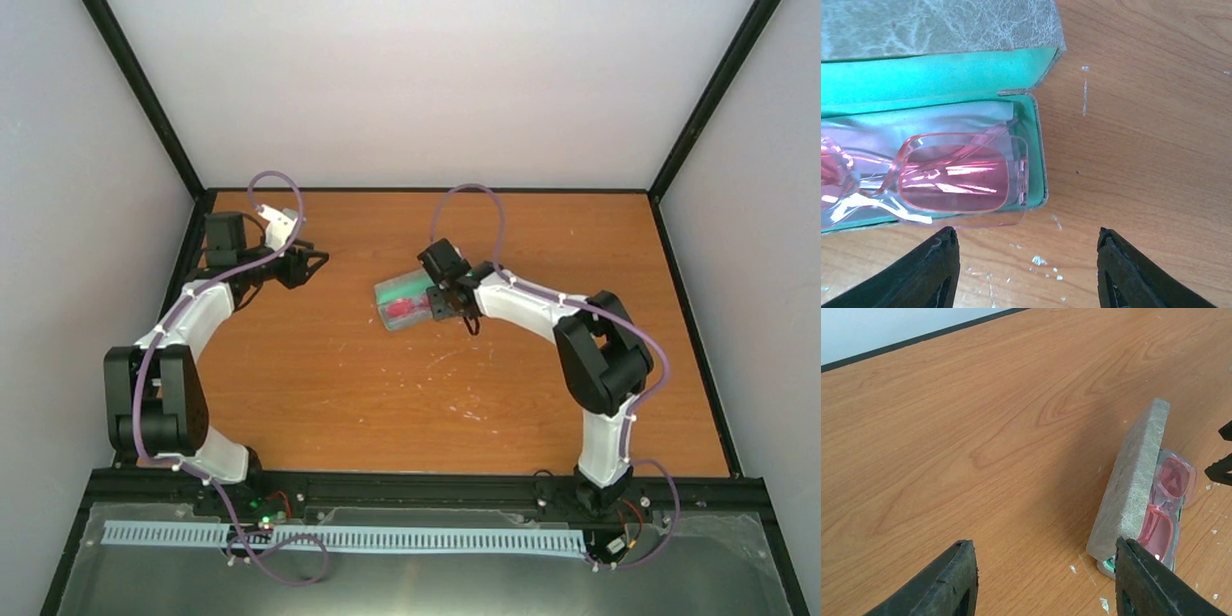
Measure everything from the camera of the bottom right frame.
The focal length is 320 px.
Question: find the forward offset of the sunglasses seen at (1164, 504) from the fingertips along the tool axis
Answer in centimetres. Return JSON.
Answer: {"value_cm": 17.7}

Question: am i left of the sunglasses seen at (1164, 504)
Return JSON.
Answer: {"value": true}

